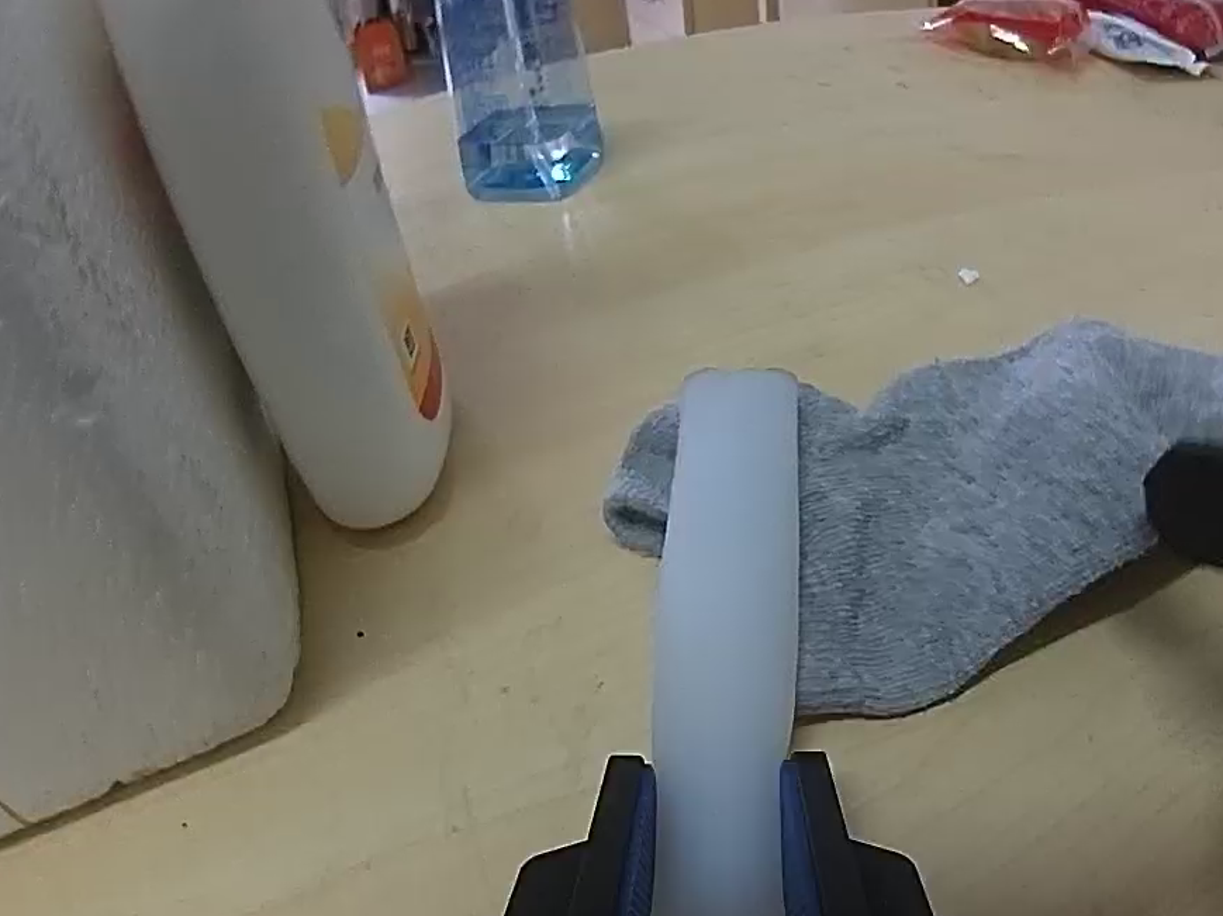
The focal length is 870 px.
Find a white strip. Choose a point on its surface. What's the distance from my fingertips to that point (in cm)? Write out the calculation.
Where the fingertips would meet: pixel (711, 784), depth ~ 13.1 cm
White strip: pixel (725, 621), depth ~ 13.6 cm
Forward = object depth - fingertip depth = 13.6 - 13.1 = 0.5 cm
Right of the fingertips ~ 0.2 cm
Down from the fingertips ~ -2.5 cm
Straight-line distance = sqrt(forward**2 + right**2 + down**2) = sqrt(0.5**2 + 0.2**2 + (-2.5)**2) = 2.6 cm
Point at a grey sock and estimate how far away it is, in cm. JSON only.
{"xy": [967, 494], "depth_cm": 15.4}
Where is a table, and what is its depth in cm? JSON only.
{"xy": [988, 213], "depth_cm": 24.3}
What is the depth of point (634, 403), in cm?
19.2
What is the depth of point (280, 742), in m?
0.141
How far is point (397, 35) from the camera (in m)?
2.454
